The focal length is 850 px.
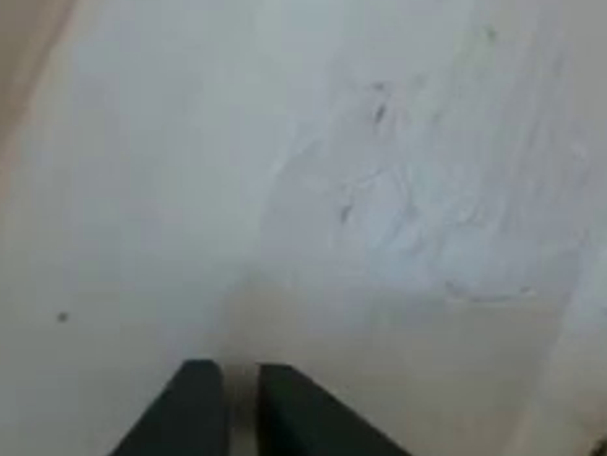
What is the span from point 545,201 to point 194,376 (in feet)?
0.166

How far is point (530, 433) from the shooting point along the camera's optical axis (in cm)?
11.5

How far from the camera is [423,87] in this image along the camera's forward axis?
0.359ft

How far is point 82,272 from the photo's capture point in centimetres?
10.0

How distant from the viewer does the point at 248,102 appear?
0.104 metres

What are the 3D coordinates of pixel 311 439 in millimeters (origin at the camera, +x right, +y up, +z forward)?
(0, -20, 82)

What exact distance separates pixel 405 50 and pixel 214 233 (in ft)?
0.107

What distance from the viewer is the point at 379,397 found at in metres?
0.110

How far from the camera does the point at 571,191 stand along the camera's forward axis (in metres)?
0.115

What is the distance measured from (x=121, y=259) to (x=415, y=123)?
0.040m

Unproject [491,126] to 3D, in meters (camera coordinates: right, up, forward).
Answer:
(0.023, 0.013, 0.112)

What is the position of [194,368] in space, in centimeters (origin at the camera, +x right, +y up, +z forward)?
(-1.3, -1.7, 10.0)

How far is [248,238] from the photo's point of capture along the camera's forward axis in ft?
0.344

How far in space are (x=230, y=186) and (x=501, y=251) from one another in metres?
0.036

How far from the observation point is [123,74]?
0.100m

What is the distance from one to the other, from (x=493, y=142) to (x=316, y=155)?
0.075ft

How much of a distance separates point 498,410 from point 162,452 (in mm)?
54

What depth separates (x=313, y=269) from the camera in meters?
0.107
